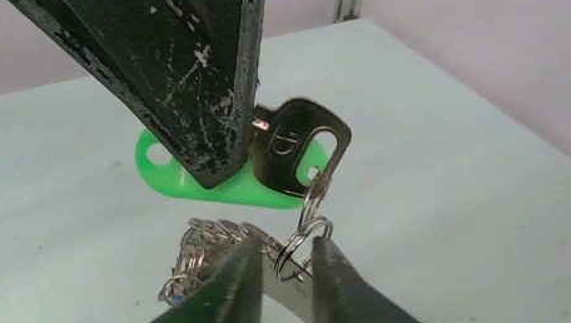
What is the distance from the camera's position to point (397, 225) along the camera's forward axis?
1.686ft

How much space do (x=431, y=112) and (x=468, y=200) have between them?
158mm

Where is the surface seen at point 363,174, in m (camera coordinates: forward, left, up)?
(0.566, -0.082, -0.014)

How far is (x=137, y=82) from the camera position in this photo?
0.117 meters

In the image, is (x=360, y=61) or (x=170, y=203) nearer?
(x=170, y=203)

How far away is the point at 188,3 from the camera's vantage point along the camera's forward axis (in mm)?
110

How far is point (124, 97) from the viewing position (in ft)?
0.383

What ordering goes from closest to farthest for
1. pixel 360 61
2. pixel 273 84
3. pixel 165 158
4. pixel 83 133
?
pixel 165 158
pixel 83 133
pixel 273 84
pixel 360 61

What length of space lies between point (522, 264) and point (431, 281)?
0.095 meters

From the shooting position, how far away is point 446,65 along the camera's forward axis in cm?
76.4

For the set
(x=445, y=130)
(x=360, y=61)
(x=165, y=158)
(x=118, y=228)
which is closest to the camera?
(x=165, y=158)

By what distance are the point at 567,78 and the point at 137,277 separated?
0.515 meters

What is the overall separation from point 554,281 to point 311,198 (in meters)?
0.429

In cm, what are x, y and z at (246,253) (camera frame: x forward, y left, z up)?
(12.7, 0.9, -2.2)

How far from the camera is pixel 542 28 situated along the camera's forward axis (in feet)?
2.053

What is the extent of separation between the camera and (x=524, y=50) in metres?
0.654

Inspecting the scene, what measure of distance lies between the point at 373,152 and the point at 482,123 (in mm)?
163

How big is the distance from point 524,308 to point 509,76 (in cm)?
33.7

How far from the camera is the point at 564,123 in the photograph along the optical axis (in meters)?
0.634

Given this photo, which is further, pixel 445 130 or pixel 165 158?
pixel 445 130

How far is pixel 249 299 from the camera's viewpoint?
0.401 ft

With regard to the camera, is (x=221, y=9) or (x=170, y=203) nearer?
(x=221, y=9)

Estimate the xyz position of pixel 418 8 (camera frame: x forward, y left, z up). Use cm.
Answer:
(77.9, -19.1, 21.8)
